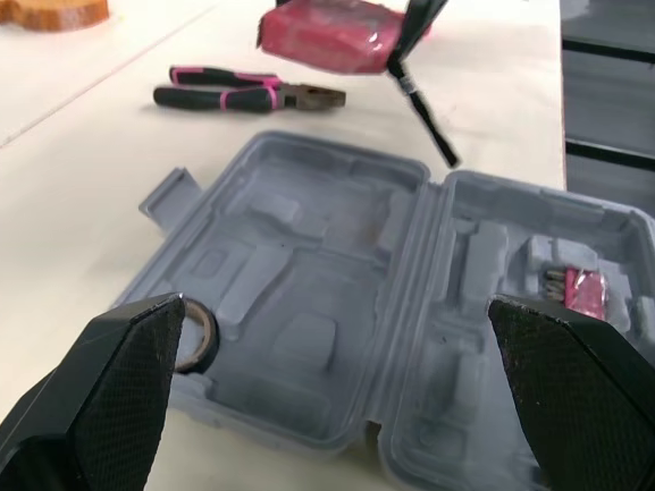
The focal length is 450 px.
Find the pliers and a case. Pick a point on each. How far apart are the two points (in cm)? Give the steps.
Pliers: at (259, 93), depth ~ 35.2 cm
Case: at (346, 271), depth ~ 23.3 cm
Gap across the image ~ 15.1 cm
Depth gap = 35.2 - 23.3 = 11.9 cm
Total distance = sqrt(gap across the image**2 + depth gap**2) = sqrt(15.1**2 + 11.9**2) = 19.2 cm
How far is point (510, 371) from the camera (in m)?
0.095
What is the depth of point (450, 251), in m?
0.236
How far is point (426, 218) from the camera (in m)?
0.248
